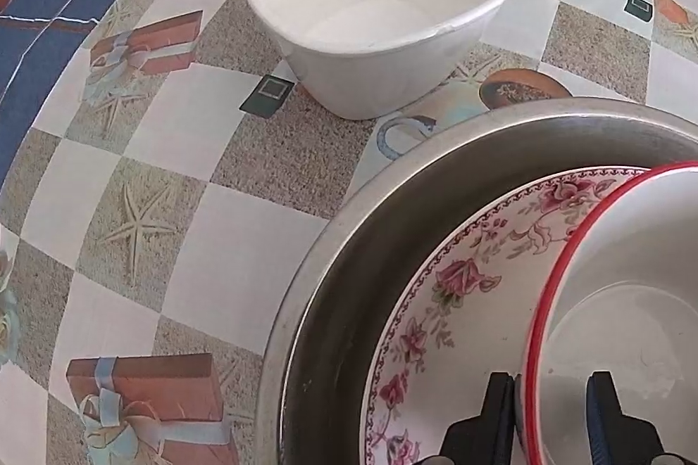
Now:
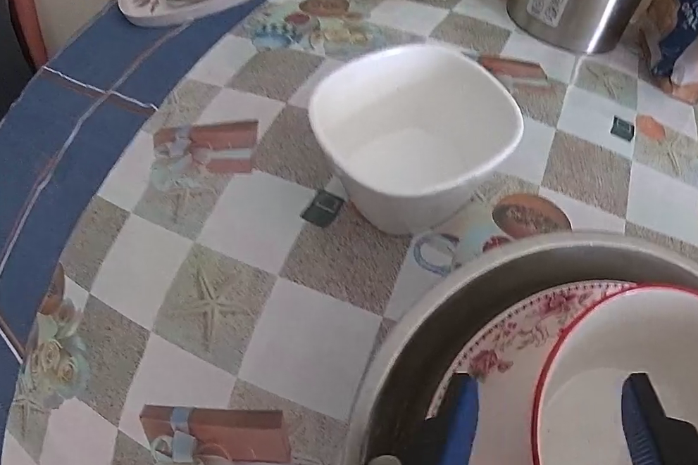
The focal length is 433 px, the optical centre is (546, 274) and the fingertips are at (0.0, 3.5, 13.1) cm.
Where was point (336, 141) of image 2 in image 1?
[282, 11]
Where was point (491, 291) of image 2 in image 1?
[473, 179]
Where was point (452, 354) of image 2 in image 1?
[414, 267]
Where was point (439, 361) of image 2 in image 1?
[397, 277]
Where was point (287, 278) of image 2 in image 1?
[218, 183]
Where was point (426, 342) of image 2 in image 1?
[378, 248]
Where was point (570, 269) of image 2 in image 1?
[581, 150]
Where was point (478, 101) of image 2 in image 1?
out of view
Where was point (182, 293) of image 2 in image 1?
[106, 219]
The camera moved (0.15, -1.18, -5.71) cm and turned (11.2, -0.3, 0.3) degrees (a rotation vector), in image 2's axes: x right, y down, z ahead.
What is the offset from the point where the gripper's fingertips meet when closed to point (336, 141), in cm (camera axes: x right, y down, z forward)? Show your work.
Match in image 1: (282, 11)
Lens distortion: too large to triangulate
Depth ≈ 22.1 cm
Right of the camera ≈ -12.1 cm
Down from the camera ≈ -7.7 cm
From the fingertips = (right, down, depth) - fingertips = (-12.1, -7.7, 22.1) - (0.0, 3.5, 13.1) = (-12.1, -11.2, 9.0) cm
Is that point where the fingertips would close? no
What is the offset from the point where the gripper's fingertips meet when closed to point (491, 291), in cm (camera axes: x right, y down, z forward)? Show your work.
Match in image 1: (473, 179)
Lens distortion: too large to triangulate
Depth ≈ 18.3 cm
Right of the camera = (x - centre x) * depth / focal length = (491 - 546) * 18.3 / 433 = -2.3 cm
Down from the camera = (y - centre y) * depth / focal length = (291 - 274) * 18.3 / 433 = 0.7 cm
From the fingertips = (right, down, depth) - fingertips = (-2.3, 0.7, 18.3) - (0.0, 3.5, 13.1) = (-2.3, -2.8, 5.2) cm
Is that point where the fingertips would close? no
